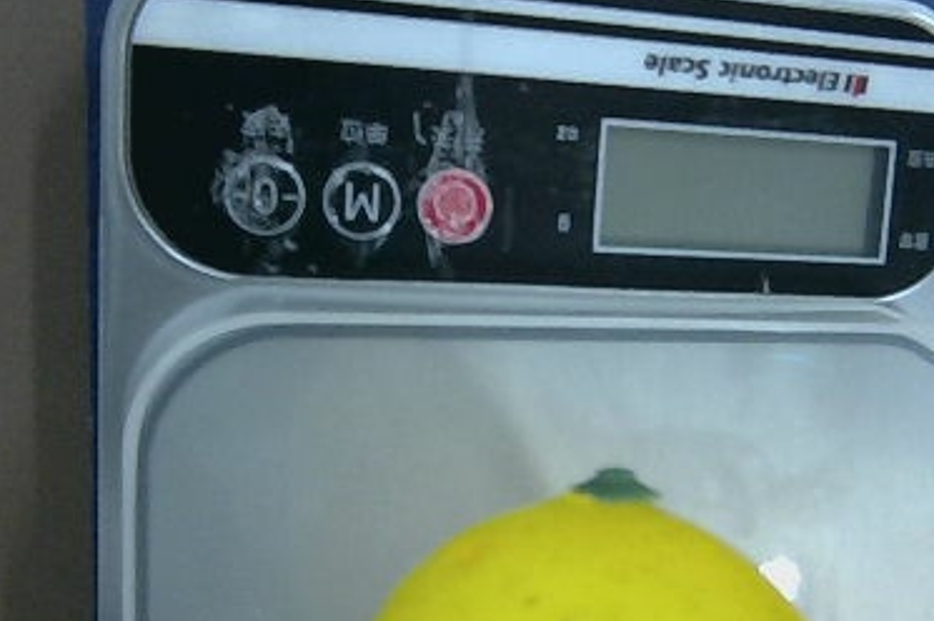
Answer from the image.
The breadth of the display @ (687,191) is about 0.021 m.
